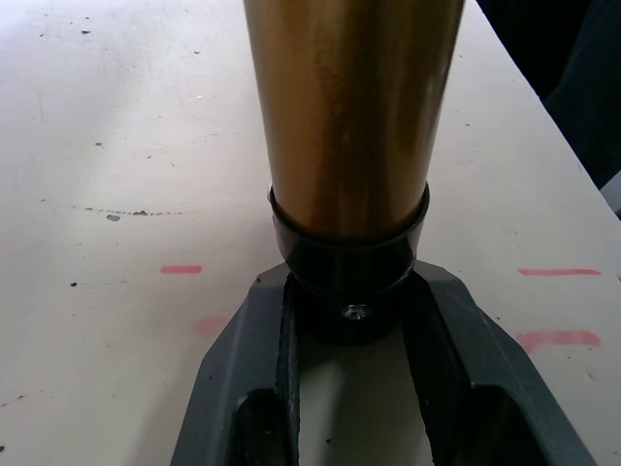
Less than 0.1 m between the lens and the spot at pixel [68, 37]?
No

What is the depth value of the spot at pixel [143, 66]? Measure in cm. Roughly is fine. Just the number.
16

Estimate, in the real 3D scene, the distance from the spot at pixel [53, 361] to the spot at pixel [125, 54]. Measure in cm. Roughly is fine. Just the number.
13

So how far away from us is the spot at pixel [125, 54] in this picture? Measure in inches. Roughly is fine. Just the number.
7

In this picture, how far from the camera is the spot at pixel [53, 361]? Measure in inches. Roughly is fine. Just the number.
3

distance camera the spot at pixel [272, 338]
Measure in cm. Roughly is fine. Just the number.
6

